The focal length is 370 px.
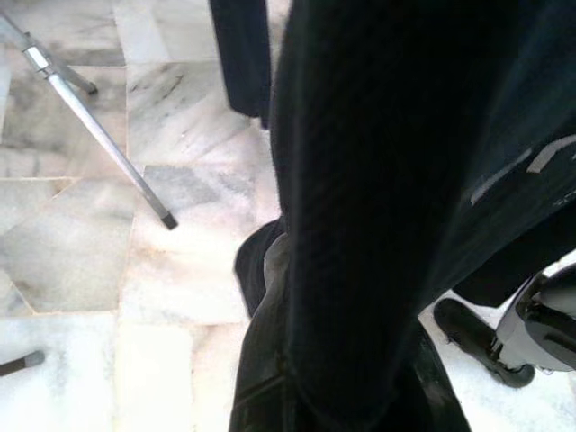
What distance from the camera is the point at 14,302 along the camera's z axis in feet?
2.502

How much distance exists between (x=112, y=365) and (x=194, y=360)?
0.159m

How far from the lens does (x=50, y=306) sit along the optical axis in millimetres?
756

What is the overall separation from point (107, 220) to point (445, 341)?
0.751 meters

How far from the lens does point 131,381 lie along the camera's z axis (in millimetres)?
698

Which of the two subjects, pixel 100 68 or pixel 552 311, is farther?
pixel 100 68

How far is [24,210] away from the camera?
84.4cm

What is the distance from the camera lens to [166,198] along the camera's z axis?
0.840 m

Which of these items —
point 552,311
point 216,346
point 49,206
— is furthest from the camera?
point 49,206

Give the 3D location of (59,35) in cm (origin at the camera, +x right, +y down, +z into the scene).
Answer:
(-66.6, -52.4, 105.2)

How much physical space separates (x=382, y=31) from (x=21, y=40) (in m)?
0.717

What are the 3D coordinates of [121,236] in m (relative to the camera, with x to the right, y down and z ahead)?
(-0.373, 0.041, 0.808)

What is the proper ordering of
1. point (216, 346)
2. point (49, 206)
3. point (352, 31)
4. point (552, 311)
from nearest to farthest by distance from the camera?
point (352, 31), point (552, 311), point (216, 346), point (49, 206)

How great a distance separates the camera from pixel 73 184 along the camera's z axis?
0.863 metres

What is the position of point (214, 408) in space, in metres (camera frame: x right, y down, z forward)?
(-0.141, 0.350, 0.675)

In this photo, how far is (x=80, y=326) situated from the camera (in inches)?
29.08

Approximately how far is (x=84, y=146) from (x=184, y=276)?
1.437ft

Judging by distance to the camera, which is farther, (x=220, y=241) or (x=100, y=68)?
(x=100, y=68)

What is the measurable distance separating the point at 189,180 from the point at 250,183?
0.144 metres

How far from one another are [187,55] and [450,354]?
3.156 ft

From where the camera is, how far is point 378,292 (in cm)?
6.3

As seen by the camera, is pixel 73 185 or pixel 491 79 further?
pixel 73 185

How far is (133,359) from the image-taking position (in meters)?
0.712
